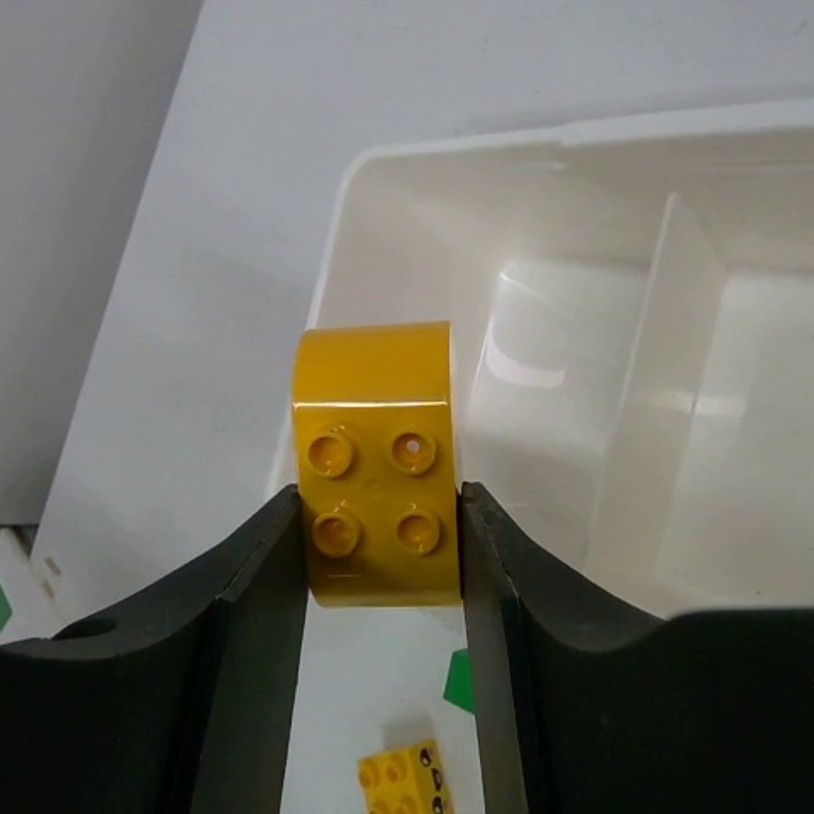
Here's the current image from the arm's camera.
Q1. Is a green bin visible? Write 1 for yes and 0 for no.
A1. 0

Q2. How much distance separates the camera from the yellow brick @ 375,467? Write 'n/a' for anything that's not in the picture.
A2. 5.1 inches.

